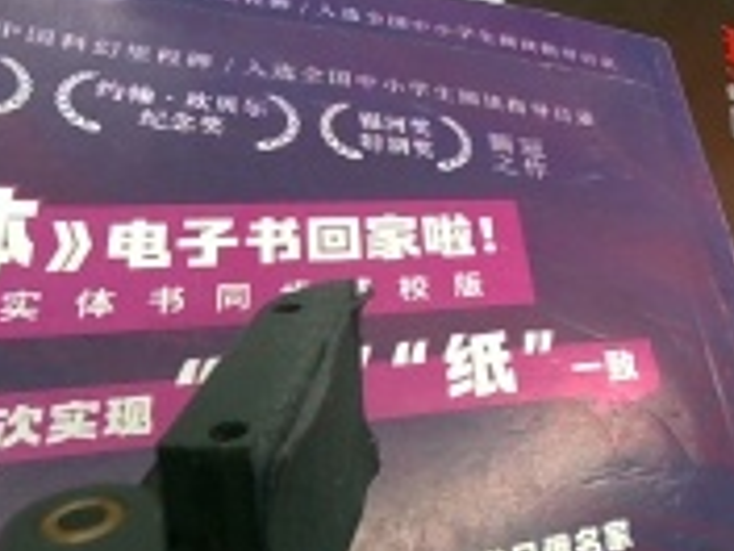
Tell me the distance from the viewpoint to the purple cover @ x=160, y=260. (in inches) About 5.8 in
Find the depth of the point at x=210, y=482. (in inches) About 2.7 in
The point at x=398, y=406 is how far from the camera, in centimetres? About 14.2 cm
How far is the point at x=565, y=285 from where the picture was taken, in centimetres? About 16.4 cm
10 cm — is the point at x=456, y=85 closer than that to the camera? No
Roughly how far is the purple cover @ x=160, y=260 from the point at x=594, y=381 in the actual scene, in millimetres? About 74 mm
